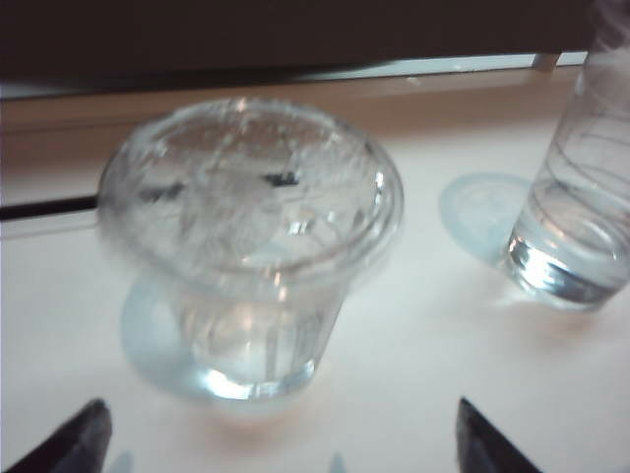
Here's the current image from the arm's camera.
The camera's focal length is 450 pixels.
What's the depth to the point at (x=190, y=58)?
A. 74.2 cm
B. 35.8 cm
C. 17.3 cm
B.
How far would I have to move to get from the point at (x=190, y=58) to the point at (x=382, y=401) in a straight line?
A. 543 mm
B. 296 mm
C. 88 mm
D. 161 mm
B.
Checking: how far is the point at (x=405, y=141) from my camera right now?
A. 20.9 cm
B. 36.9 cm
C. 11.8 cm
B.
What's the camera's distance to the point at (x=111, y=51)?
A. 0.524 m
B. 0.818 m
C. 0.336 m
C.
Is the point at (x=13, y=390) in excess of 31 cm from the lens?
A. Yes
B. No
B.
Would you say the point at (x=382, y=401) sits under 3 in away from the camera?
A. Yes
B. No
B.
